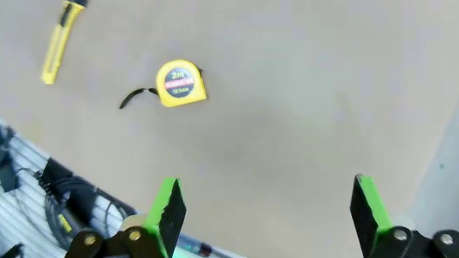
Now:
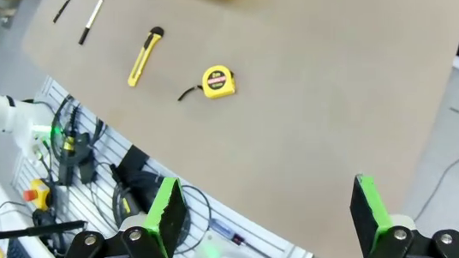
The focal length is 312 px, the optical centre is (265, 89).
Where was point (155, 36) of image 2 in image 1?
[75, 6]
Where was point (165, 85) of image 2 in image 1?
[97, 83]
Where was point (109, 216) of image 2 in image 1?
[44, 227]
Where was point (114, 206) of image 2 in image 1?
[48, 216]
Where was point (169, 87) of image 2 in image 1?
[103, 86]
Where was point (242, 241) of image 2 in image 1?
[211, 251]
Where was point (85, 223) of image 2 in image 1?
[22, 246]
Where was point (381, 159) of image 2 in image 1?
[388, 177]
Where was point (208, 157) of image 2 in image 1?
hidden
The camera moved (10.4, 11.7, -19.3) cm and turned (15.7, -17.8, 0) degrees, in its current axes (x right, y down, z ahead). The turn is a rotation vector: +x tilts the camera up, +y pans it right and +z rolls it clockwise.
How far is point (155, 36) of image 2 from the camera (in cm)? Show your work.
In image 1: (75, 6)
Lens distortion: too large to triangulate
Depth by eye ≈ 66.0 cm
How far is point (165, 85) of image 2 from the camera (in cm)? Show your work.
In image 1: (97, 83)
Lens distortion: too large to triangulate
Depth by eye ≈ 63.5 cm
